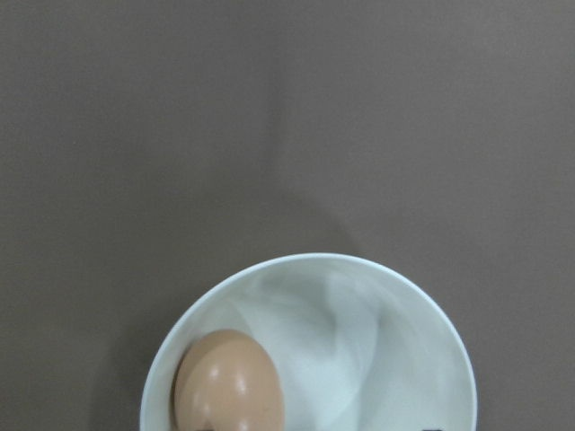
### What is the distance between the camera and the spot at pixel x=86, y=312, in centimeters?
17.8 cm or so.

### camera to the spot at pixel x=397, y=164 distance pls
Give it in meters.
Close to 0.187 m.

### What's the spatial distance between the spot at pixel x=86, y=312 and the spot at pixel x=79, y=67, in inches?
I get 4.0 in.

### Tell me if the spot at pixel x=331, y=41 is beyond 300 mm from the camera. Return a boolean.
false

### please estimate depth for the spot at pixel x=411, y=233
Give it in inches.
I'd estimate 7.5 in.

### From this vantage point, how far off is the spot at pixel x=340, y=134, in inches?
Maybe 7.2 in.

